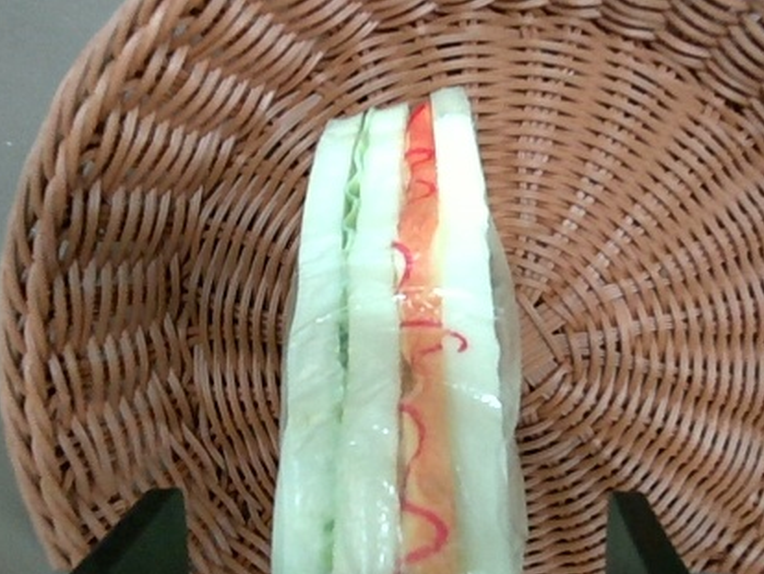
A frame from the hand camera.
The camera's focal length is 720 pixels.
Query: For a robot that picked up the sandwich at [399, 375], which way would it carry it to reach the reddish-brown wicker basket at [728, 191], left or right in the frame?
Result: right
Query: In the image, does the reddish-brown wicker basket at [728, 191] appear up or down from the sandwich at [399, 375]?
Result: up
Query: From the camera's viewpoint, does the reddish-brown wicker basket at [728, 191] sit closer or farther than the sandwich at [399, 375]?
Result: farther
